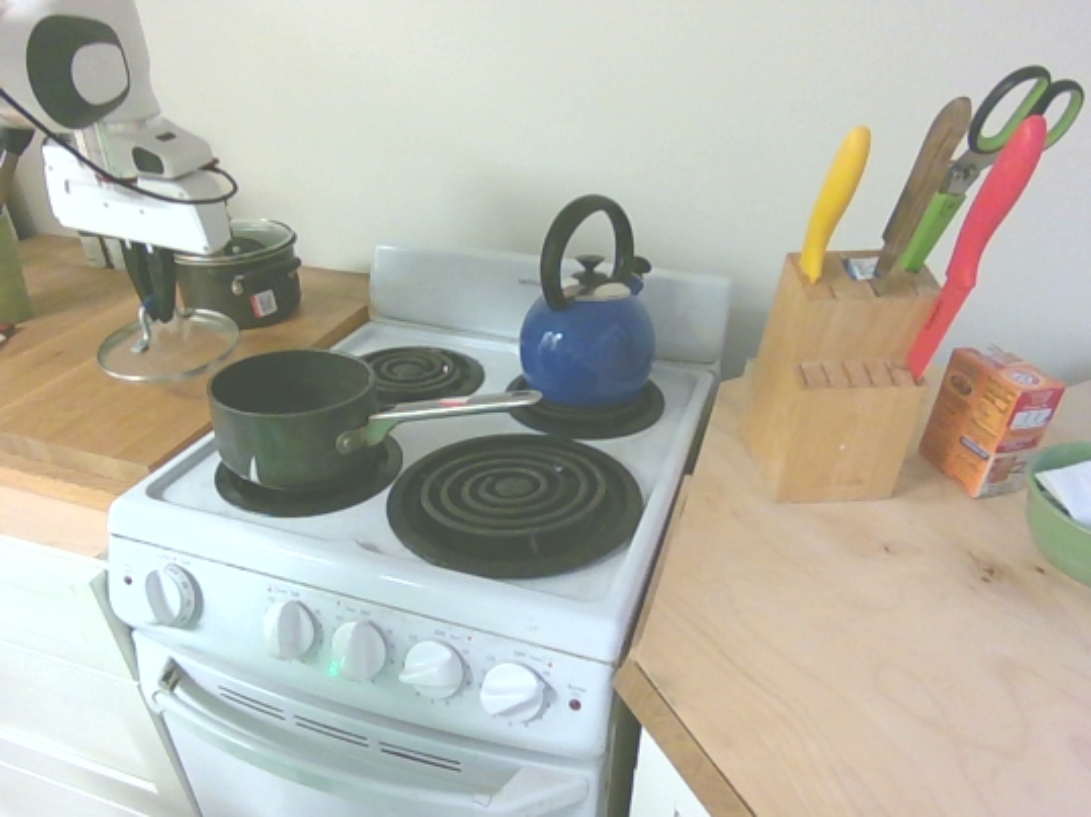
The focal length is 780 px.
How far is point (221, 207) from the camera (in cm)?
79.6
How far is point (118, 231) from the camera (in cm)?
82.0
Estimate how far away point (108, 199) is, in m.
0.804
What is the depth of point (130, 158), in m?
0.743
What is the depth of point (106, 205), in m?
0.806
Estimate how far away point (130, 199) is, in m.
0.794
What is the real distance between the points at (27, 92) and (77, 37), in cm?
6.0
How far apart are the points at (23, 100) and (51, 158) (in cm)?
18.3
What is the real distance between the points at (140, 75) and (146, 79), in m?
0.011
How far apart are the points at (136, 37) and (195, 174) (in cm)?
12.1
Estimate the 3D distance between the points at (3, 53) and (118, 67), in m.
0.089
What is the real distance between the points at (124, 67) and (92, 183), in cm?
15.4
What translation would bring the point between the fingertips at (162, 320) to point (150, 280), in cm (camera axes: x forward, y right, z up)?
-4.2, 0.5, 3.5
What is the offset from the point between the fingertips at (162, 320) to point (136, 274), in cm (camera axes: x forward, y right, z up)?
-4.0, -1.1, 4.2
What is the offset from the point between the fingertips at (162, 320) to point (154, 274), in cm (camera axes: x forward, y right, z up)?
-4.9, 1.3, 4.0
